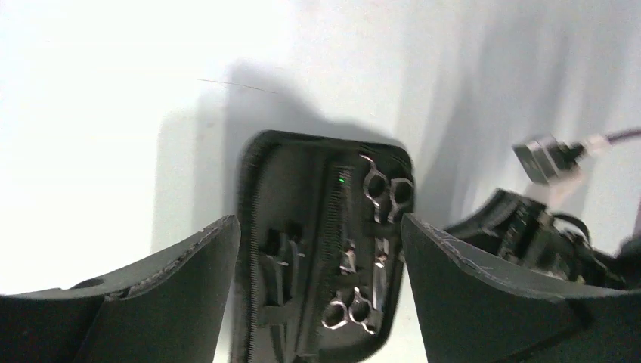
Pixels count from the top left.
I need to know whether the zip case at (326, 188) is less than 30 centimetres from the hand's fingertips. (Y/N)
Y
